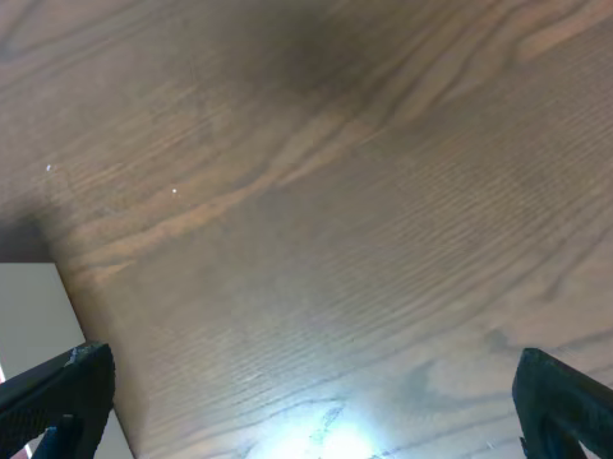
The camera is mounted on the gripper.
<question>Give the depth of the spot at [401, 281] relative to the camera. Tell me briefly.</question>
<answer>Roughly 0.335 metres from the viewpoint.</answer>
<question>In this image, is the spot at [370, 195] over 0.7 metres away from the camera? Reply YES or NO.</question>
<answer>NO</answer>
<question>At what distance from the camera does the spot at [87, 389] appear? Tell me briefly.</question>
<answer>The spot at [87, 389] sits about 0.088 metres away.</answer>
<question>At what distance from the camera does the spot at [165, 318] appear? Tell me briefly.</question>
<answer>Close to 0.356 metres.</answer>
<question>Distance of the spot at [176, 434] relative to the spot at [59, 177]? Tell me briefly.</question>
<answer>It comes to 0.251 metres.</answer>
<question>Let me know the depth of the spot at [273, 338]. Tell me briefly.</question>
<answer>About 0.344 metres from the camera.</answer>
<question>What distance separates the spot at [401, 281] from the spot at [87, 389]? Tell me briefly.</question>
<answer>approx 0.277 metres</answer>
